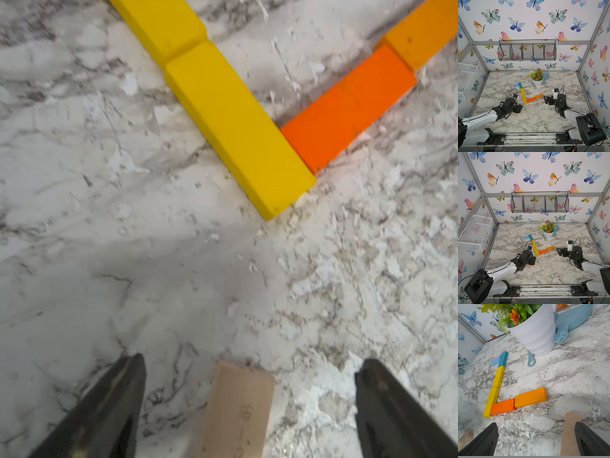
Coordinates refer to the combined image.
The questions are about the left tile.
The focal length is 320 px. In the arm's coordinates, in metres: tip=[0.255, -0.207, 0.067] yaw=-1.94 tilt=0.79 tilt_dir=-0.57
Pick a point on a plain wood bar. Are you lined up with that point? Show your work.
Plain wood bar: at (236, 416)
Where the gripper would land, going straight down: (220, 343)
Gap right in the image ≈ 0.007 m
Gap up in the image ≈ -0.025 m
Image right, in the arm's axes = (cos(yaw), sin(yaw)) = (cos(-1.94), sin(-1.94)) = (-0.361, -0.933)
Image up, in the arm's axes = (-sin(yaw), cos(yaw)) = (0.933, -0.361)
Move = gap right * image right + gap up * image up = 0.007 * (-0.361, -0.933) + (-0.025) * (0.933, -0.361) = (-0.026, 0.002) m
Target = tip + move = (0.255, -0.207) + (-0.026, 0.002) = (0.229, -0.205) m
Length of the move = sqrt((-0.026)^2 + 0.002^2) = 0.026 m
Lined up (within 0.02 m)? 0.026 >= 0.02, so no
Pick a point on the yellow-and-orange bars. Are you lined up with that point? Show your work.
Yellow-and-orange bars: at (238, 130)
Where the gripper would land, going straight down: (220, 343)
Gap right in the image ≈ 0.004 m
Gap up in the image ≈ 0.093 m
Image right, in the arm's axes = (cos(yaw), sin(yaw)) = (cos(-1.94), sin(-1.94)) = (-0.361, -0.933)
Image up, in the arm's axes = (-sin(yaw), cos(yaw)) = (0.933, -0.361)
Move = gap right * image right + gap up * image up = 0.004 * (-0.361, -0.933) + 0.093 * (0.933, -0.361) = (0.085, -0.037) m
Target = tip + move = (0.255, -0.207) + (0.085, -0.037) = (0.340, -0.244) m
Length of the move = sqrt(0.085^2 + (-0.037)^2) = 0.093 m
Lined up (within 0.02 m)? 0.093 >= 0.02, so no
